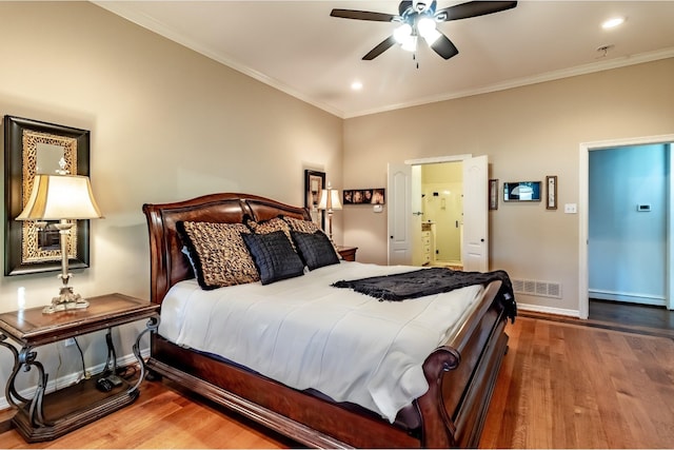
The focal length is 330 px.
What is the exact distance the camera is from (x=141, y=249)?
115 inches

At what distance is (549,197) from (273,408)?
4.11 metres

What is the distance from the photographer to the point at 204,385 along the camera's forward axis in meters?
2.21

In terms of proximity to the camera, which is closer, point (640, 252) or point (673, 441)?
point (673, 441)

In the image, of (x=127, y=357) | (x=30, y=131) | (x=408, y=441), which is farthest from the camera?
(x=127, y=357)

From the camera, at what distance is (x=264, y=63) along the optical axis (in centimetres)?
382

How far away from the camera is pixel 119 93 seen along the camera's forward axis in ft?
9.14

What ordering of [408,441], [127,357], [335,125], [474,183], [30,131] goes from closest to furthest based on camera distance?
[408,441]
[30,131]
[127,357]
[474,183]
[335,125]

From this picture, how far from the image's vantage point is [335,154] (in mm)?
5594

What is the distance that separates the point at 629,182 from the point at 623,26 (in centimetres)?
258

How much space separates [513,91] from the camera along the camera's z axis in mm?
4441

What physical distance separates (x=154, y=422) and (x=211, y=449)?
510 millimetres

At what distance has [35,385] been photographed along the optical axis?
91.3 inches

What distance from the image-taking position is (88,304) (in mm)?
2252

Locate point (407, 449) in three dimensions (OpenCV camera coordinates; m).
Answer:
(0.30, 0.97, 1.43)

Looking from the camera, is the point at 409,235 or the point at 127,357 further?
the point at 409,235

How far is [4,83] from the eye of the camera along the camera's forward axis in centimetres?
219

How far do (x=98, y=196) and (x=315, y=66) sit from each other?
2.65 m

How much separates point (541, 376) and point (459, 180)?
6.51 metres

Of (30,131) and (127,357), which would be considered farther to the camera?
(127,357)

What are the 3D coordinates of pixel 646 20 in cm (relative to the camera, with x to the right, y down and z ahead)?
(283, -187, 305)

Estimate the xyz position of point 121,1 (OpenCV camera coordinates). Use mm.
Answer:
(-1741, -1805, 2688)

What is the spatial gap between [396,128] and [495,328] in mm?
3662
